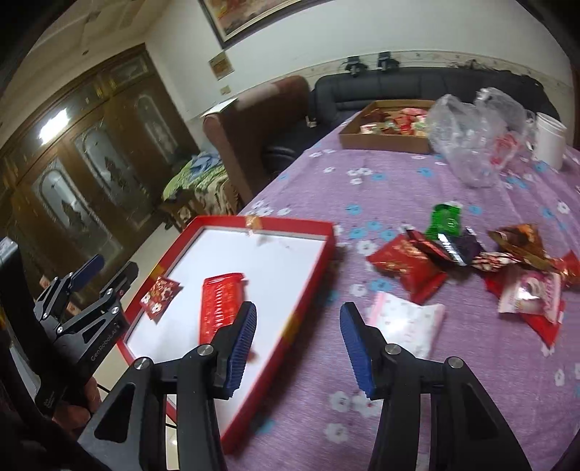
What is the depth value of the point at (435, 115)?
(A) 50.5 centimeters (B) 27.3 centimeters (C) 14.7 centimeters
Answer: B
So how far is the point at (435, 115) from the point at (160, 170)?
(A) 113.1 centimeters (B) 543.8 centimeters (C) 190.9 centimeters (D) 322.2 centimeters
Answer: D
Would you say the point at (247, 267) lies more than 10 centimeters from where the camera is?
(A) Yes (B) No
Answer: A
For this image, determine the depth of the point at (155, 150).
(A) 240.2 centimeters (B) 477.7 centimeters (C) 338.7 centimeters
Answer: A
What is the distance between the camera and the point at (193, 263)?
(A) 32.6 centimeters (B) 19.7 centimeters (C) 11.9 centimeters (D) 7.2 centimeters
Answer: A
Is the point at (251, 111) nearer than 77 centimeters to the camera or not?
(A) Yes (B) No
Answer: B
